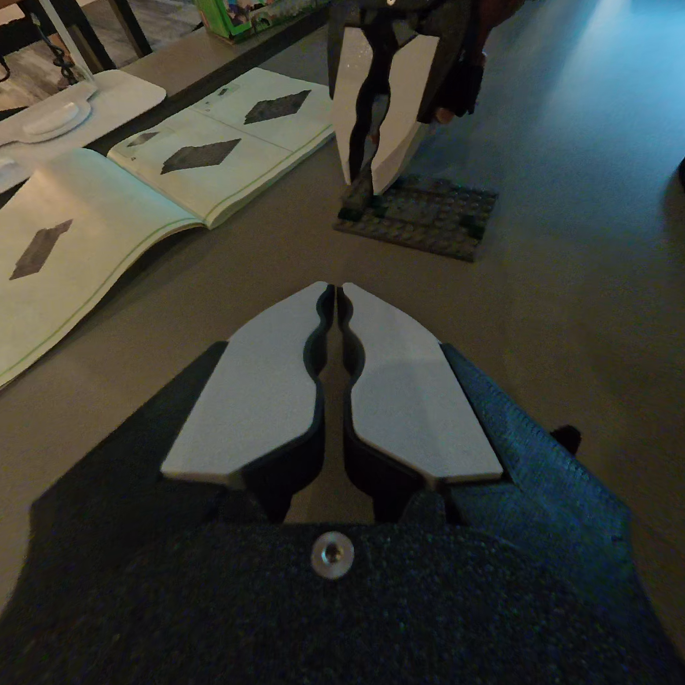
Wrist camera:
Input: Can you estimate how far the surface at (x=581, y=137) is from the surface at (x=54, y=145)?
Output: 49.8 centimeters.
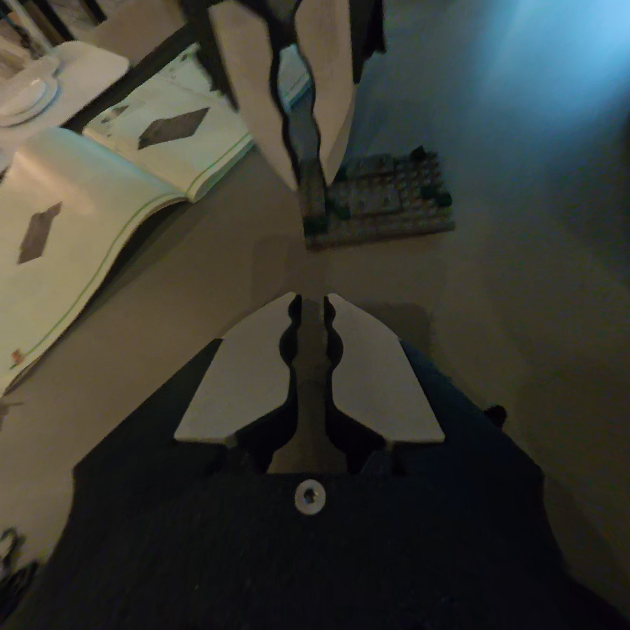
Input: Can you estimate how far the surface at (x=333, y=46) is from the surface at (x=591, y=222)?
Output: 17.7 centimeters.
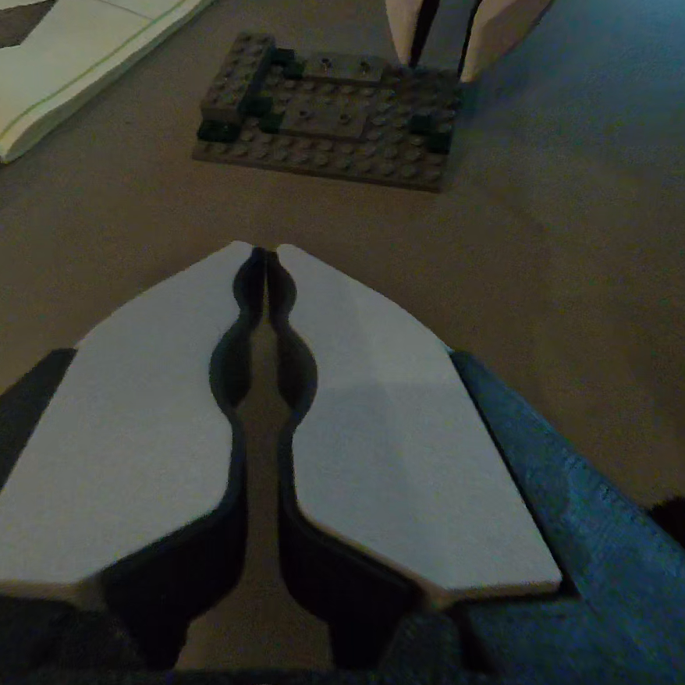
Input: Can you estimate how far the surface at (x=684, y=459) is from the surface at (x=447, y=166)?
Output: 12.0 centimeters.
